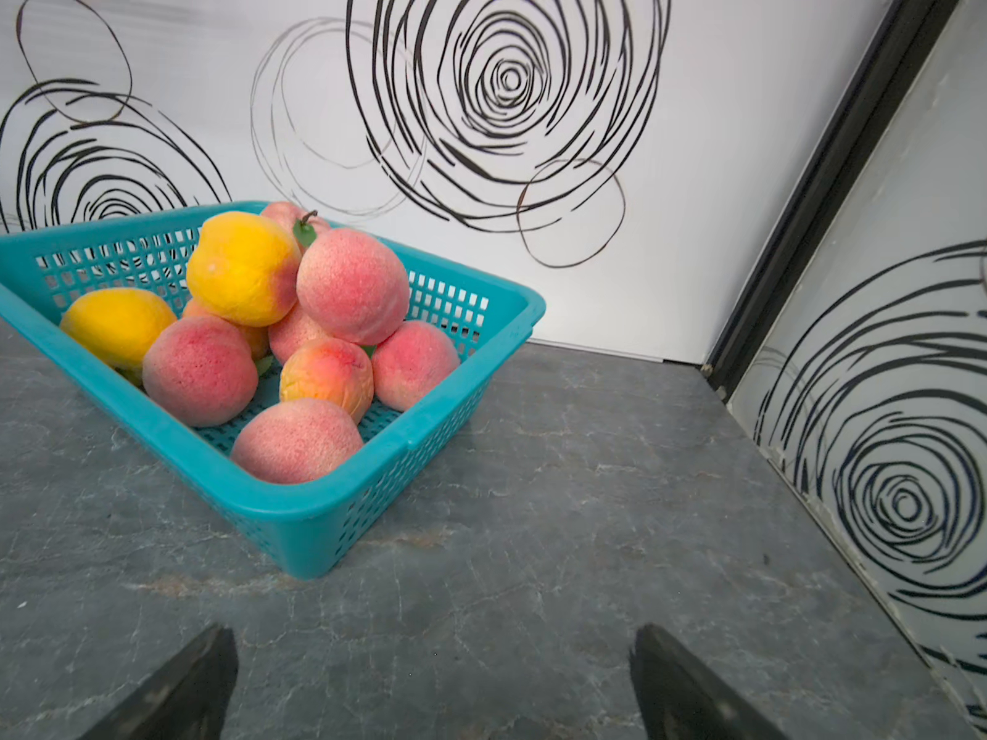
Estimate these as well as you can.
The gripper is lined up with the turquoise basket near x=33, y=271 once it moves 0.306 m left and 0.010 m up.
The fingertips would draw level with the turquoise basket after a forward move of 0.244 m.
Compared with the fingertips, the pink peach near x=197, y=365 sits off to the side by 0.156 m left.
The axial distance from the jaws to the pink peach near x=197, y=365 is 0.178 m.
